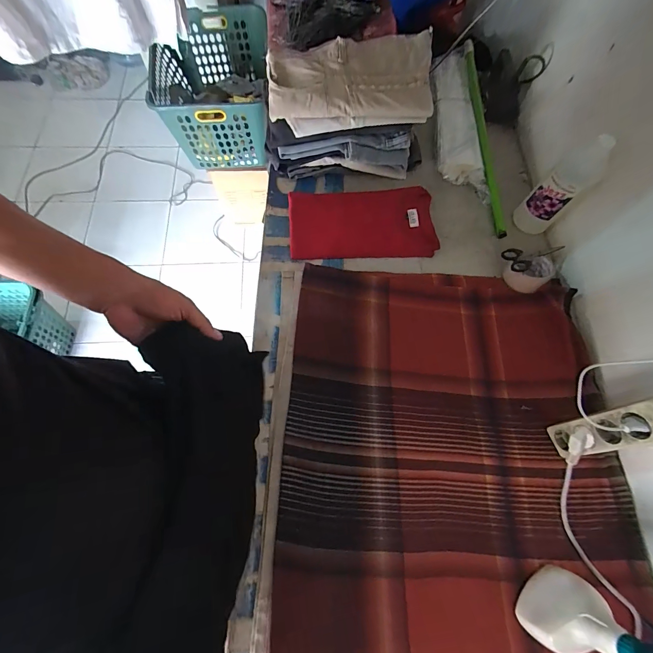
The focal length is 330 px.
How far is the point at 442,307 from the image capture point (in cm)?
70.7

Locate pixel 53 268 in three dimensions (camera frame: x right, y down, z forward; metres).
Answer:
(-0.297, -0.064, 0.364)

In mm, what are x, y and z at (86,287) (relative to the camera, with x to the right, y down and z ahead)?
(-270, -44, 375)

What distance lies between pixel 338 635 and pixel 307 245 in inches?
26.74

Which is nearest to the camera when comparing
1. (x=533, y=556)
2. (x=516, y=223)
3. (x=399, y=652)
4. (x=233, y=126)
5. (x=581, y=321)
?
(x=399, y=652)

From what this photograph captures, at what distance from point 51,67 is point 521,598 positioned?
3.054 m

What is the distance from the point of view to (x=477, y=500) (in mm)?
571

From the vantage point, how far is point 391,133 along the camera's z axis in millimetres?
751

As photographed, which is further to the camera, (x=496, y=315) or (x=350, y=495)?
(x=496, y=315)

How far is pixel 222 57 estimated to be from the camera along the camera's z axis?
1439 mm

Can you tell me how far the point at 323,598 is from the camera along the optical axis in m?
0.504

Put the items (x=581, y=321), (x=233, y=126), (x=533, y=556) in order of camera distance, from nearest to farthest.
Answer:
(x=533, y=556)
(x=581, y=321)
(x=233, y=126)

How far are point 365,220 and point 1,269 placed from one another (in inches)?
24.32

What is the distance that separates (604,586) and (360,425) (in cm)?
44.7

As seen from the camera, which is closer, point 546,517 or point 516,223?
point 546,517

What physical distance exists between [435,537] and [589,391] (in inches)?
15.55

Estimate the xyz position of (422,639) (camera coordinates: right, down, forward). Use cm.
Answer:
(14.2, 46.3, 49.3)

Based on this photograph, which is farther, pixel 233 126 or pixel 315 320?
pixel 233 126

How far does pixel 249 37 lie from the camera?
1.402 m

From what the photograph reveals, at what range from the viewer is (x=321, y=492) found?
1.835ft

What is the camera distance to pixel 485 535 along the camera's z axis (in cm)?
54.9

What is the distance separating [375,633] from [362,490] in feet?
0.615

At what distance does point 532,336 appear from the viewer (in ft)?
2.215
